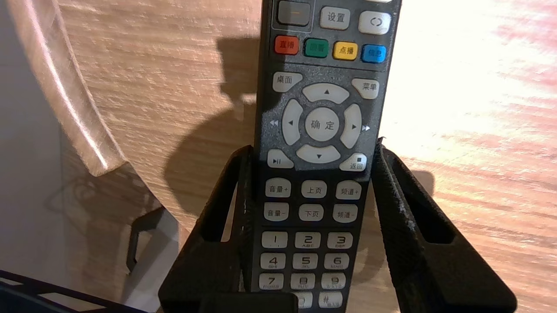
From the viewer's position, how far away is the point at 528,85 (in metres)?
0.124

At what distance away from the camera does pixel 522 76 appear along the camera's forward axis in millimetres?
123

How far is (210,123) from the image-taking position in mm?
149

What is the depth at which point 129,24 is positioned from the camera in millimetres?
138

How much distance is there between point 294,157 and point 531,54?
11.3cm

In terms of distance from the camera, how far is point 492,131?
0.433 feet

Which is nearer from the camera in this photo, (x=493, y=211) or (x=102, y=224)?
(x=493, y=211)

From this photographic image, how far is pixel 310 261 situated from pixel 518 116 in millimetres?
116

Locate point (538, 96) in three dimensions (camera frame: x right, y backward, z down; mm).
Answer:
(116, -125, -28)

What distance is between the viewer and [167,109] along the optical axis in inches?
5.90

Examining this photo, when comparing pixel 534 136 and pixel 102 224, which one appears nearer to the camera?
pixel 534 136

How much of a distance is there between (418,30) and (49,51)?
183 mm

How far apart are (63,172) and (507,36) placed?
1154 millimetres

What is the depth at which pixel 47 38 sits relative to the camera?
0.143m

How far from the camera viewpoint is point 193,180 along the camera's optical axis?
164 millimetres

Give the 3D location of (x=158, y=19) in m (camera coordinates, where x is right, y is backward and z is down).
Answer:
(-0.059, -0.135, -0.067)

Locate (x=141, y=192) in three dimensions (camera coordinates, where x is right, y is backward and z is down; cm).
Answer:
(-43.6, -87.9, 10.8)

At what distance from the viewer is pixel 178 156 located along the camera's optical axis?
16.0 cm

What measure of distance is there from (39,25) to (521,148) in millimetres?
245
